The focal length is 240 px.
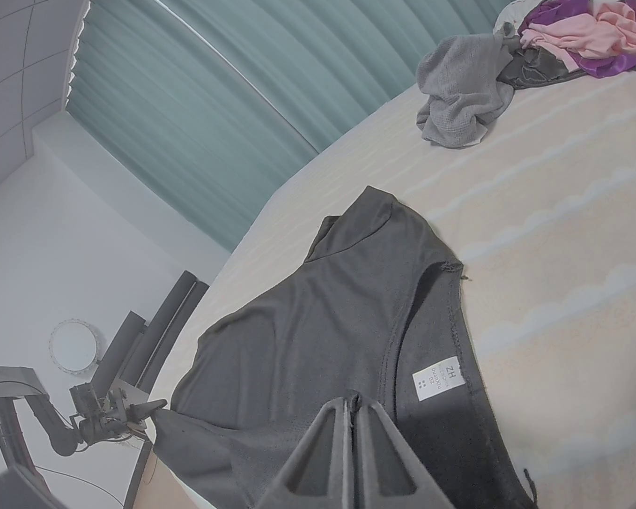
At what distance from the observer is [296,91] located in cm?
144.2

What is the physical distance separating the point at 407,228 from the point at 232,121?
6.286 feet

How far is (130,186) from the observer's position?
2112 millimetres

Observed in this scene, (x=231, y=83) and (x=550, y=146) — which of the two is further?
(x=231, y=83)

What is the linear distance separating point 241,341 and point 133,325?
2.116m

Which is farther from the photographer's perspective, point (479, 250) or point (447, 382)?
point (479, 250)

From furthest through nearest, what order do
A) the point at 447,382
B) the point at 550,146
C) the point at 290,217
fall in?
the point at 290,217 > the point at 550,146 > the point at 447,382

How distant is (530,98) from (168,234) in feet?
8.941

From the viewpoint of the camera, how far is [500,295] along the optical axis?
0.434ft

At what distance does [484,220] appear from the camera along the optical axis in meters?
0.183

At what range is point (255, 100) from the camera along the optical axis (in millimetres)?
1547

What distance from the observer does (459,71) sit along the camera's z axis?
0.264 meters

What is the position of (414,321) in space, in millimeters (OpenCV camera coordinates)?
(72, 50, 168)

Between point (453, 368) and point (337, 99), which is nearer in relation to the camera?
point (453, 368)

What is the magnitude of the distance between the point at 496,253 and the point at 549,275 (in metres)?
0.046

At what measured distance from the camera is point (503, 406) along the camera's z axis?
90 millimetres

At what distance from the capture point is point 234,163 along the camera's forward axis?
6.462 ft

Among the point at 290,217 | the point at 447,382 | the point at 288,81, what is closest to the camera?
the point at 447,382

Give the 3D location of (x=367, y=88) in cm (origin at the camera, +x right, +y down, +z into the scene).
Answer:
(27.9, -102.1, 131.5)

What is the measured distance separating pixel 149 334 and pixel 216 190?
143.2cm

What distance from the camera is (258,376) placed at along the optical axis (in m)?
0.273

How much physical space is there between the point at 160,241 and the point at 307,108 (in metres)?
1.835

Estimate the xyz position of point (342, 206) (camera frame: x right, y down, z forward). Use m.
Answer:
(0.045, -0.092, 0.461)
